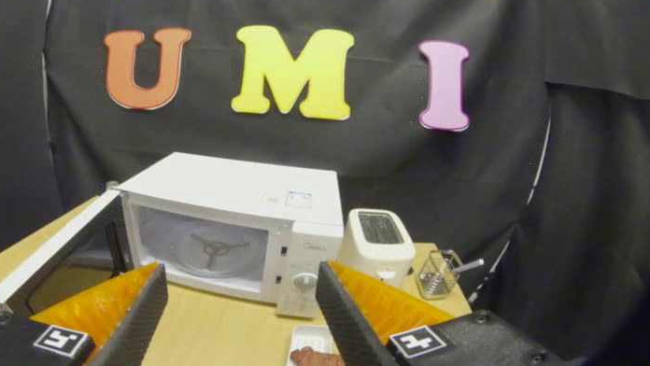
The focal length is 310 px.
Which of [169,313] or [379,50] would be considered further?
[379,50]

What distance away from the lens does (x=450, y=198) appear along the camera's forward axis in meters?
0.97

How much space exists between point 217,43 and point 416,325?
92.9 centimetres

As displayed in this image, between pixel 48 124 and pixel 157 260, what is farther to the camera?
pixel 48 124

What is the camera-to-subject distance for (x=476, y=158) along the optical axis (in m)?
0.92

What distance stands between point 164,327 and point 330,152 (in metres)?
0.70

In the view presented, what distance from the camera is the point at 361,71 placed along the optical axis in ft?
2.77

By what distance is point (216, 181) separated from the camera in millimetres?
564

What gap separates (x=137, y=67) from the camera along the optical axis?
0.76m

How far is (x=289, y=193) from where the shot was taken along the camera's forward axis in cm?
56.0

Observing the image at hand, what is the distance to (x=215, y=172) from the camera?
0.61 m

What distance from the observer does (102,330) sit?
0.07 meters

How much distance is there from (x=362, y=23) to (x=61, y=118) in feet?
3.73

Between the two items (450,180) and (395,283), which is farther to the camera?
(450,180)

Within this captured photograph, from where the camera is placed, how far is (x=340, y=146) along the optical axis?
0.91 meters

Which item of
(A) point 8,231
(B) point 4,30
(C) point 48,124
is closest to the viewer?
(B) point 4,30

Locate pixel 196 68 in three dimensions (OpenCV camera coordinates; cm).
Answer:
(-37.8, -40.0, 78.6)

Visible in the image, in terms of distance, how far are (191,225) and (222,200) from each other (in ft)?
0.88

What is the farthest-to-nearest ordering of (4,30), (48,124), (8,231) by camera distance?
(48,124), (8,231), (4,30)

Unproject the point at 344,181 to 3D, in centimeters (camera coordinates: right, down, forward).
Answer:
(6.1, -0.4, 93.9)

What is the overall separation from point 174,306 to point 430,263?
0.60m

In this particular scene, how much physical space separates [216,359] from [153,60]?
3.119 ft

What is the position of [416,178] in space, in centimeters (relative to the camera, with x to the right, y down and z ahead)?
(30.3, -0.9, 94.2)
